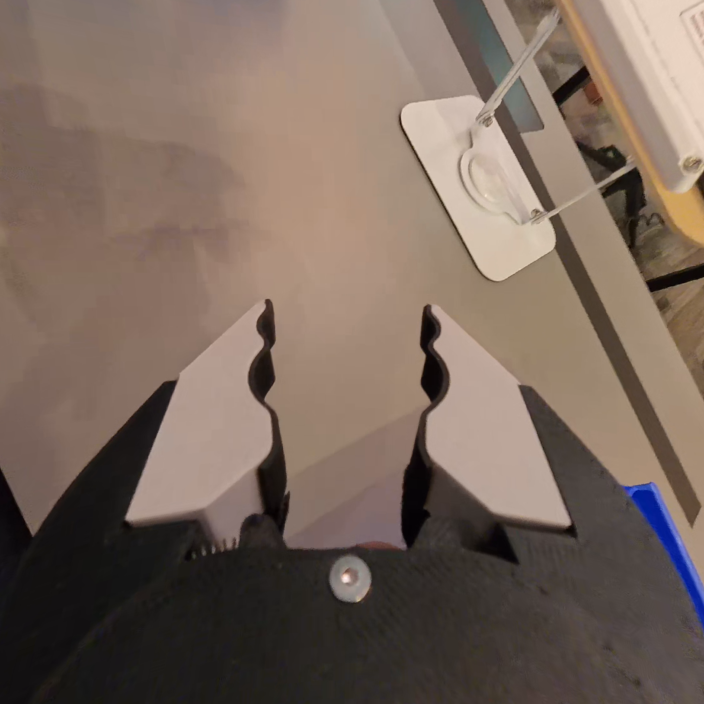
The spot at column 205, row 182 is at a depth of 26.7 centimeters.
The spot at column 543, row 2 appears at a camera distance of 218.1 centimeters.
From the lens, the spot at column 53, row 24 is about 23.9 centimeters away.
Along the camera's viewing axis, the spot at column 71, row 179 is 22.7 centimeters out.
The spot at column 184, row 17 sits 28.6 centimeters from the camera.
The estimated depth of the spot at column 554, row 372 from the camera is 40.9 centimeters.
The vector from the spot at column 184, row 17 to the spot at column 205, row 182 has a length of 15.8 centimeters.
